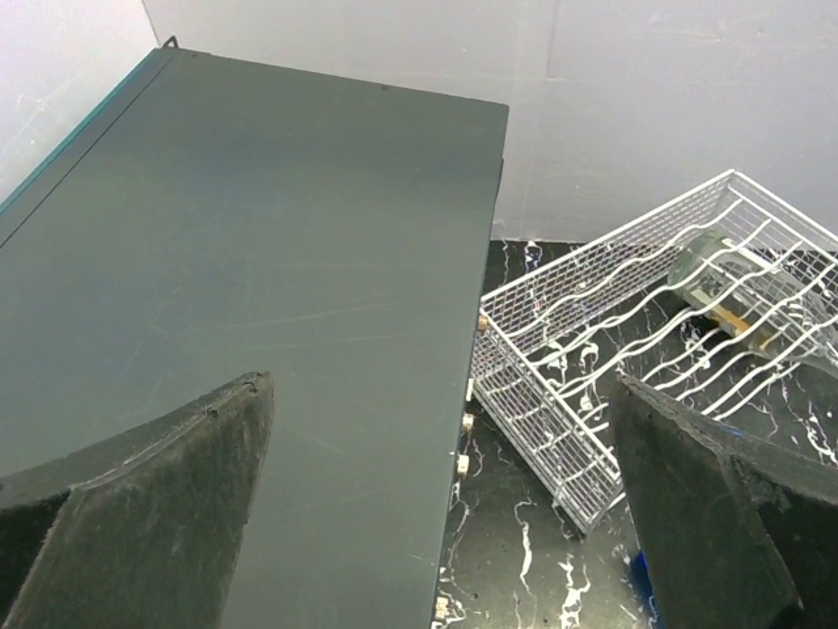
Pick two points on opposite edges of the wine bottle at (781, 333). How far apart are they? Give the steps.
True size ~ 9.3 cm
Edge pixels: (764, 357), (813, 292)
Size in pixels = sqrt((813 - 764)**2 + (357 - 292)**2) = 81 px
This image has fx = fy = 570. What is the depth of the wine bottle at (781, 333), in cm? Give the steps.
Distance from the camera = focal length * true size / size in pixels = 570 * 9.3 / 81 = 65.4 cm
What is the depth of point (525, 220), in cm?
75.5
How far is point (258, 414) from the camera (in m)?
0.14
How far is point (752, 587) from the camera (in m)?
0.08
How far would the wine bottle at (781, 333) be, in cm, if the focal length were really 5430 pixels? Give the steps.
Distance from the camera = focal length * true size / size in pixels = 5430 * 9.3 / 81 = 623.4 cm
